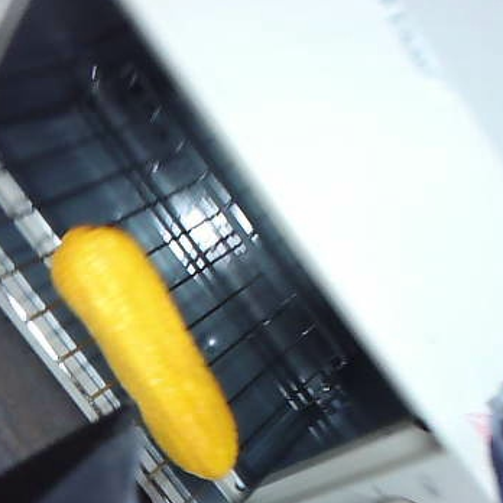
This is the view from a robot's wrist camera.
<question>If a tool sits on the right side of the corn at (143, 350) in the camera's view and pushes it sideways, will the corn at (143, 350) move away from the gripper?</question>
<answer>Yes</answer>
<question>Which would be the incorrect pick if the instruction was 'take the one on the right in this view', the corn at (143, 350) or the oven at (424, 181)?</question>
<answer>The corn</answer>
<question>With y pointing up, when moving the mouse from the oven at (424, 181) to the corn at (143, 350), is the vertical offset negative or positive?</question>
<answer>Negative</answer>
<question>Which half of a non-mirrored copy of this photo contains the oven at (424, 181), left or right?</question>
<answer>Right</answer>
